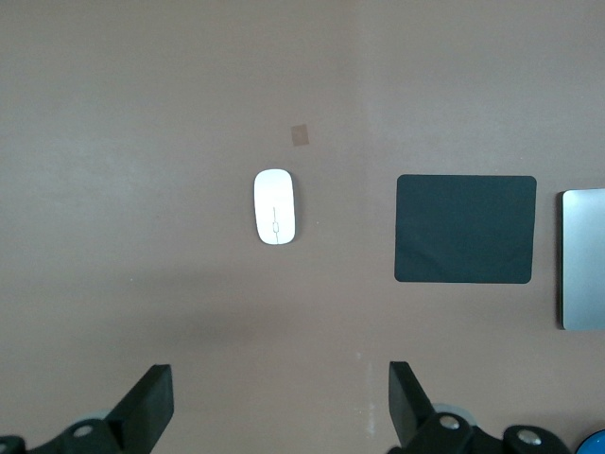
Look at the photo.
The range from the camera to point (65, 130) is 55.6 cm.
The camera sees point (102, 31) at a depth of 54.0 cm.
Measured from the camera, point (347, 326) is 56.7 cm away.
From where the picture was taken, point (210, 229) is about 56.2 cm away.
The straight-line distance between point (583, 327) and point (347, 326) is 35.6 cm.
